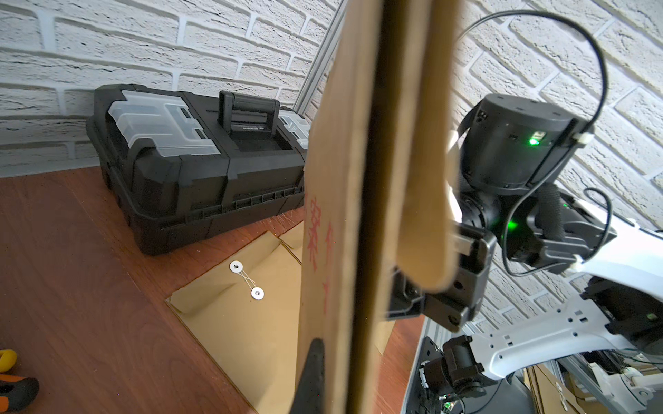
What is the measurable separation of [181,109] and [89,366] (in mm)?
342

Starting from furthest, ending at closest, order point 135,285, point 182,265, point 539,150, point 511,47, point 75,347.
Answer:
1. point 511,47
2. point 182,265
3. point 135,285
4. point 75,347
5. point 539,150

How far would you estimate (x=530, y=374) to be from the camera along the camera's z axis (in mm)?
726

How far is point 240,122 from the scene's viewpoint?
1.403 feet

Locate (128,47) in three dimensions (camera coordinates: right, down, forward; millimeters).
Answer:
(-329, -259, 386)

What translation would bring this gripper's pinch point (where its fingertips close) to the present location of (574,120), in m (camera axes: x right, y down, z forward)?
(0.202, -0.122, 0.094)

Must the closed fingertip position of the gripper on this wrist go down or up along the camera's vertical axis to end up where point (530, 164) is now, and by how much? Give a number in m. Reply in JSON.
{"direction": "up", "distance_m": 0.091}

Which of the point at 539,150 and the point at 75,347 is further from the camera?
the point at 75,347

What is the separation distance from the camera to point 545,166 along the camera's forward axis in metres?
0.206

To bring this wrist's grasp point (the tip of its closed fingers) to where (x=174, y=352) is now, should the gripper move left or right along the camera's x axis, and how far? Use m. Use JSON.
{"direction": "left", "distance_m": 0.213}

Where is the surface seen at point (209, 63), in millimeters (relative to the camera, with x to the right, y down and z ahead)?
(-253, -303, 502)

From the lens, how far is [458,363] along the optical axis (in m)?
0.447

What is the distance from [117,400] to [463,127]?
1.531 feet

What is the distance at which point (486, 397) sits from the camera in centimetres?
58.2

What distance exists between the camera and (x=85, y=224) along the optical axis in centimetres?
36.5

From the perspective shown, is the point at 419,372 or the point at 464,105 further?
the point at 464,105

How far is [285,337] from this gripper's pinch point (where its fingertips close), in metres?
0.363

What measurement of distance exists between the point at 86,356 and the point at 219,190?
0.246 metres

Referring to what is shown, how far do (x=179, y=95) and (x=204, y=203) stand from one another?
7.11 inches

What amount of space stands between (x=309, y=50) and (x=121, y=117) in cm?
54.7

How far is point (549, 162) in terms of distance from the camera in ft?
0.672

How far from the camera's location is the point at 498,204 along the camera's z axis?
230 millimetres

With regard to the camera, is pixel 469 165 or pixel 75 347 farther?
pixel 75 347

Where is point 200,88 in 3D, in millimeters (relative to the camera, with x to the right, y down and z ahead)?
(-285, -265, 525)

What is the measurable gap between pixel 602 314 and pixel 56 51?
33.64 inches

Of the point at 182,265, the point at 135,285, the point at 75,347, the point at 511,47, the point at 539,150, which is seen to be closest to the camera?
the point at 539,150

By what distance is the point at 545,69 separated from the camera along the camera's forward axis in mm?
494
